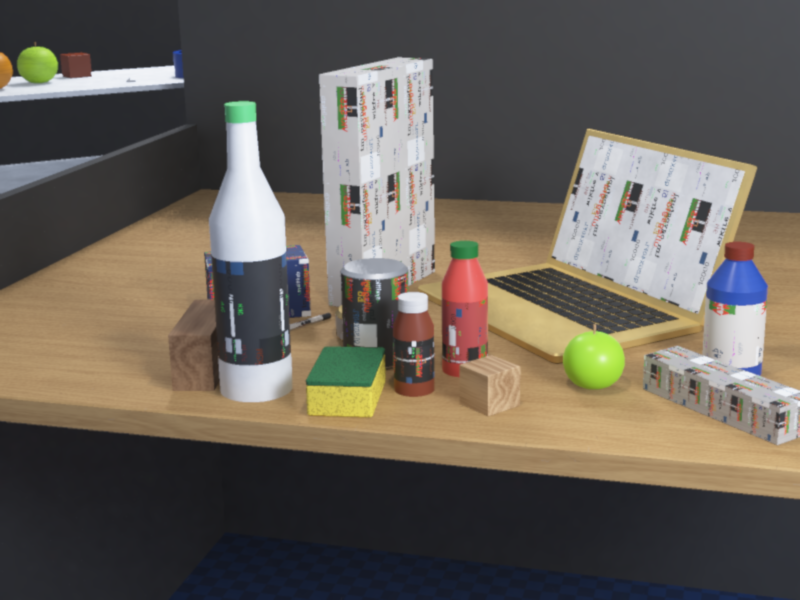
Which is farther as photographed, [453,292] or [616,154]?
[616,154]

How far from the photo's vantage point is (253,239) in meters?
1.20

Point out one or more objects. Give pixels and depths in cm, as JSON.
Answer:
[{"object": "block", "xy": [195, 349], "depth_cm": 127.1}, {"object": "sponge", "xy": [346, 382], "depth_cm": 119.6}]

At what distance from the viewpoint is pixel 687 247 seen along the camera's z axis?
1465 millimetres

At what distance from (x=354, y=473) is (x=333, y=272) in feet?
2.93

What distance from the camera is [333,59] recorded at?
2123 millimetres

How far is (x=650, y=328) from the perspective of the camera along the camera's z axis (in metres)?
1.41

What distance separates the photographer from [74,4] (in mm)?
4500

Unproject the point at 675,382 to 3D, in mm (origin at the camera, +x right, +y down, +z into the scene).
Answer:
(276, 83, 1220)

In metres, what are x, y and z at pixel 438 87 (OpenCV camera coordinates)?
(0.066, -0.365, 2.088)

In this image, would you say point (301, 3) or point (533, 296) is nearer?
point (533, 296)

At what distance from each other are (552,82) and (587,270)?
53.2 cm

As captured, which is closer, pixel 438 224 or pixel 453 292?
pixel 453 292

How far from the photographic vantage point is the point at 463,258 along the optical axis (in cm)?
127.7

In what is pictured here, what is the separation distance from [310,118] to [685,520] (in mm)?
991

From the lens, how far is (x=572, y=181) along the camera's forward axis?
1673 mm

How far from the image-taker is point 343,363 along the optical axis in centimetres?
124.4

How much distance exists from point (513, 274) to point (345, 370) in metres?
0.47
